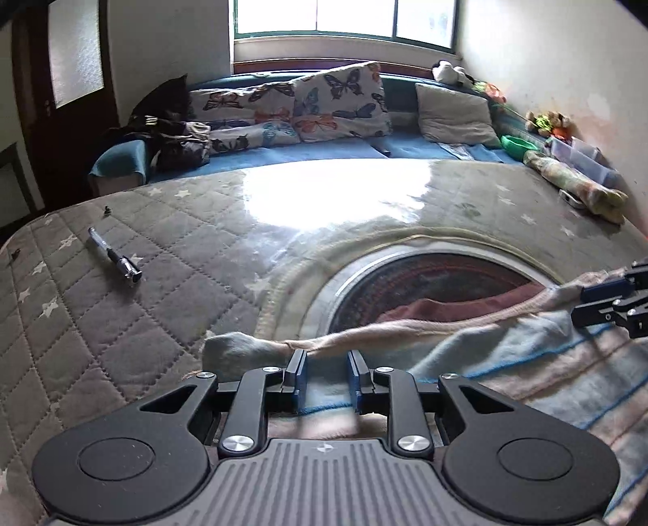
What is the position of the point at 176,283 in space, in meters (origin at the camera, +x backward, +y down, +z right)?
(-0.224, -0.001, -0.123)

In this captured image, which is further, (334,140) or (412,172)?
(334,140)

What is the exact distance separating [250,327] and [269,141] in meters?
1.43

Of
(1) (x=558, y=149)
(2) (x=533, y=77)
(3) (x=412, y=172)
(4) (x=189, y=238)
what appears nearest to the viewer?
(4) (x=189, y=238)

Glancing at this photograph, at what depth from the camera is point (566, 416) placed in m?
0.14

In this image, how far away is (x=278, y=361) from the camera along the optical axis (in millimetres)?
154

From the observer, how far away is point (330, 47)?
1.88 m

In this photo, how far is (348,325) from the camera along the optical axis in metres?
0.20

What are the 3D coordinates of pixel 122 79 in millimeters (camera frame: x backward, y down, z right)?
(-1200, -1264, -1265)

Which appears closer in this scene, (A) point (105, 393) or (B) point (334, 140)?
(A) point (105, 393)

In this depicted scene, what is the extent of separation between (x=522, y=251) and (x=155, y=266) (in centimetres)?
36.7

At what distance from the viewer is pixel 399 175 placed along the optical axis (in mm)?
388

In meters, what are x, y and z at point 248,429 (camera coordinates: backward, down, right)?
(-0.066, 0.036, -0.019)

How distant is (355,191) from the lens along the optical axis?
13.53 inches

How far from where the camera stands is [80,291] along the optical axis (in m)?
0.21

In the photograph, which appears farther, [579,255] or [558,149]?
[558,149]

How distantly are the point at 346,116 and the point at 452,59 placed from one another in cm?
171.9

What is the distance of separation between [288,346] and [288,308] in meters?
0.05

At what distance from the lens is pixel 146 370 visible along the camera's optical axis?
0.542 ft

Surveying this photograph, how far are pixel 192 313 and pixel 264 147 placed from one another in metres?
1.37

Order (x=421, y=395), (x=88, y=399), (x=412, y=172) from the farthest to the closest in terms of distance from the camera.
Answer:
(x=412, y=172) → (x=88, y=399) → (x=421, y=395)

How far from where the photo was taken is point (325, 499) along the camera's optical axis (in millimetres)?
44

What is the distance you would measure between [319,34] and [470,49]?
4.605 feet
